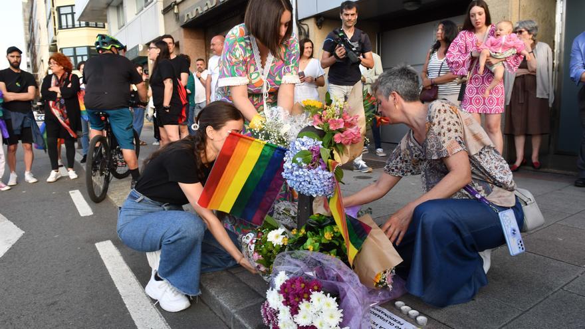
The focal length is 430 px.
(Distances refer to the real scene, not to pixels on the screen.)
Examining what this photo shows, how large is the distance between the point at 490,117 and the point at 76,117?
6.07 metres

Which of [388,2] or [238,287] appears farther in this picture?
[388,2]

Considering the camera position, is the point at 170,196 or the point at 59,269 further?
the point at 59,269

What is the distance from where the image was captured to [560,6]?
5883 millimetres

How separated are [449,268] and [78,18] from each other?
33.4 metres

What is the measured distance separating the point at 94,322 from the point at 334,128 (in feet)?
6.03

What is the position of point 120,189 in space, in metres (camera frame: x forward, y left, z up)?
(6.06, 2.40, -0.35)

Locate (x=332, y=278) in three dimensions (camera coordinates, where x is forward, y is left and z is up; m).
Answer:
(2.03, -0.18, -0.53)

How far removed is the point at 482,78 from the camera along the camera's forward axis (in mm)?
4871

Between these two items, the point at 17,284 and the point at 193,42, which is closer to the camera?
the point at 17,284

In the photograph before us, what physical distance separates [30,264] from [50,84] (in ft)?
14.5

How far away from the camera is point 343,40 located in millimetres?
5602

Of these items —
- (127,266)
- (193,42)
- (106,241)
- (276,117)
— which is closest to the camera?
(276,117)

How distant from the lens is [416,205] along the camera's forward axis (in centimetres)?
243

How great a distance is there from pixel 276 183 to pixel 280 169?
0.10m

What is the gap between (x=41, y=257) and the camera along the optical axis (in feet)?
12.1

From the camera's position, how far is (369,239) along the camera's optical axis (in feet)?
7.18

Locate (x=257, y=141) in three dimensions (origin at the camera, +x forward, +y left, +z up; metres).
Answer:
(2.28, 0.18, 0.12)

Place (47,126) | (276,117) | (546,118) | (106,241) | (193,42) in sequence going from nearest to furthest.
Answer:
(276,117)
(106,241)
(546,118)
(47,126)
(193,42)

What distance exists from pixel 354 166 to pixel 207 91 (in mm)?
3614

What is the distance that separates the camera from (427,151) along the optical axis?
247 centimetres

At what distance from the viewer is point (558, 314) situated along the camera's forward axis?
2.21 metres

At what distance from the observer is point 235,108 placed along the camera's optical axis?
2.75 m
